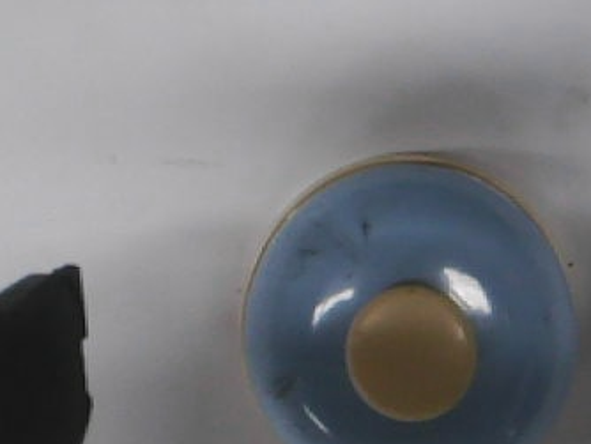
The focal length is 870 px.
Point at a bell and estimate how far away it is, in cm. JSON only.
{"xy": [413, 329], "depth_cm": 13.6}
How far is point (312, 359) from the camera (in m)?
0.141
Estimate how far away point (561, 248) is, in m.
0.183
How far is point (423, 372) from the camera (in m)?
0.136
